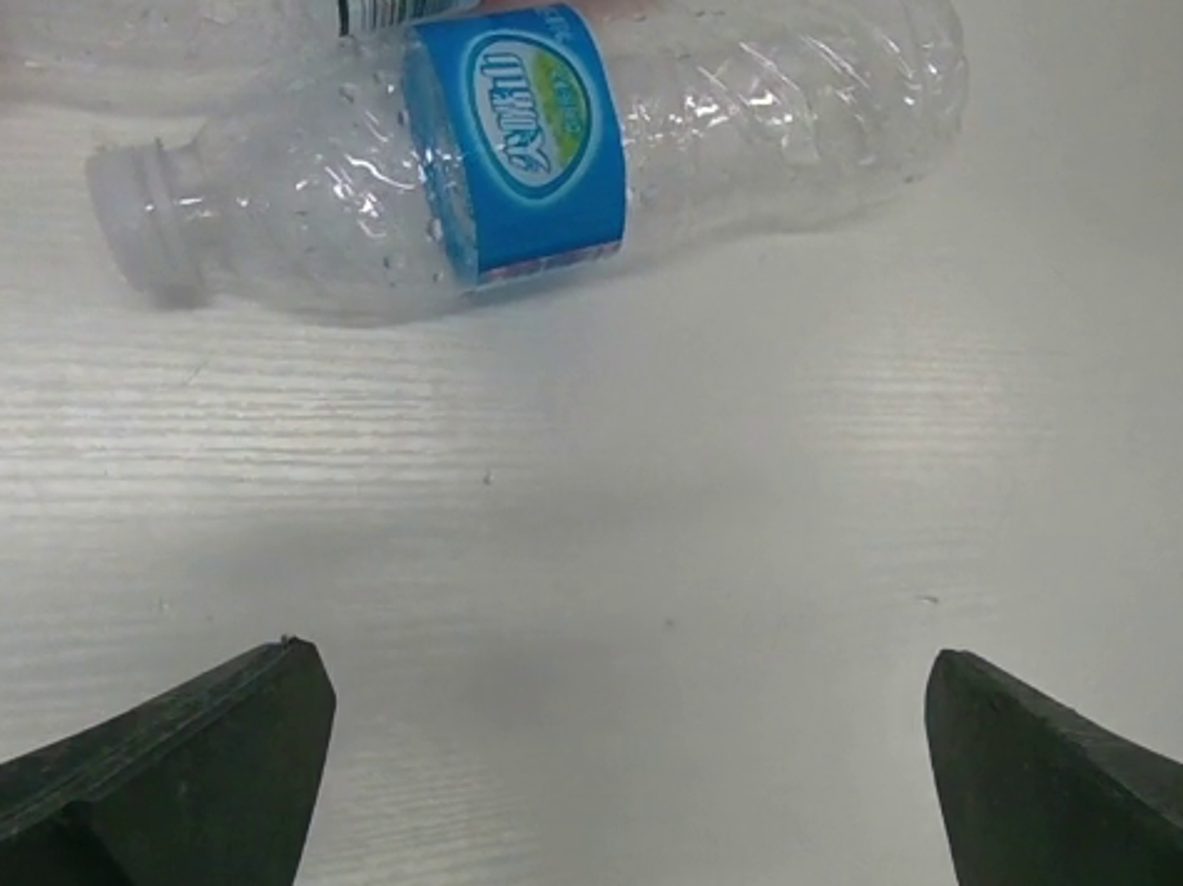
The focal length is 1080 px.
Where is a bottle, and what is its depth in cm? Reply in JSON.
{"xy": [506, 148], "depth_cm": 24.8}
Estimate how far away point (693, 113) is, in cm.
32.2
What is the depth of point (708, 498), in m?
0.331
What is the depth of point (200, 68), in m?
0.265
